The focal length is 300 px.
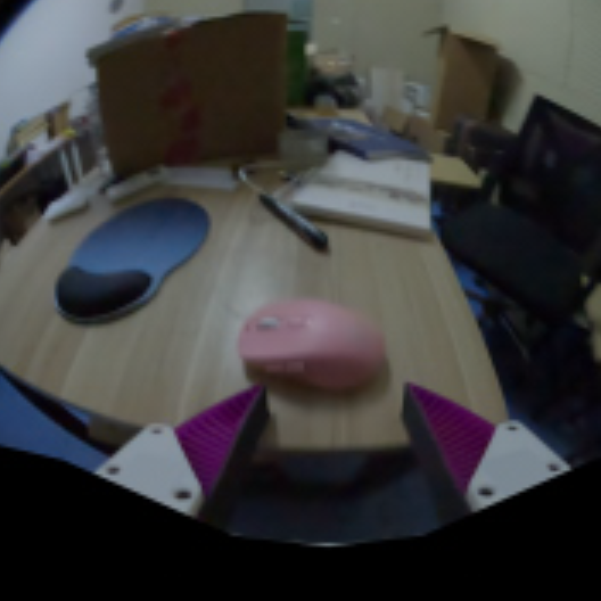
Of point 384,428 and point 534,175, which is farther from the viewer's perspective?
point 534,175

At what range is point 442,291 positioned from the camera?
0.275 meters

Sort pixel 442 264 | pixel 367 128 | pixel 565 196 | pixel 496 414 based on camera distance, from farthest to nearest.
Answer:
pixel 565 196
pixel 367 128
pixel 442 264
pixel 496 414

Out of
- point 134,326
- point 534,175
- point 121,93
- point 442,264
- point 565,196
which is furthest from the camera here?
point 534,175

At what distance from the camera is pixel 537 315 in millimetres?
629

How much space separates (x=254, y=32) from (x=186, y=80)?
15.8 centimetres

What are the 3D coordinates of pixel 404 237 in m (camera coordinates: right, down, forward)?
(0.125, -0.076, 0.340)

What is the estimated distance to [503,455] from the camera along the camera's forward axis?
7.3cm

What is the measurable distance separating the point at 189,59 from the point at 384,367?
0.594 metres

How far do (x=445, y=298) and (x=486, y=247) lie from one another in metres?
0.651

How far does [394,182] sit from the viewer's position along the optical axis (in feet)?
1.360

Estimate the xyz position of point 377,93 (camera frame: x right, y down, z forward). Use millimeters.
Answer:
(808, -2279, 2650)

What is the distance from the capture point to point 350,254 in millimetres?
318

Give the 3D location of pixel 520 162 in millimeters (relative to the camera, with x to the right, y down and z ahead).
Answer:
(868, -538, 847)

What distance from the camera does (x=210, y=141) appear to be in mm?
527

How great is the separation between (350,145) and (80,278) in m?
0.493

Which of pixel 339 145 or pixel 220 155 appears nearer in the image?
pixel 339 145

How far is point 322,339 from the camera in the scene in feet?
0.651

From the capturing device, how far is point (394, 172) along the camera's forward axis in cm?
44.4

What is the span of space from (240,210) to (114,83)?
43.8 centimetres

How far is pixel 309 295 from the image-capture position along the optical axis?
278mm

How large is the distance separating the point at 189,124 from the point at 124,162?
18.1 centimetres

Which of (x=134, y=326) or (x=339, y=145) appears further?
(x=339, y=145)
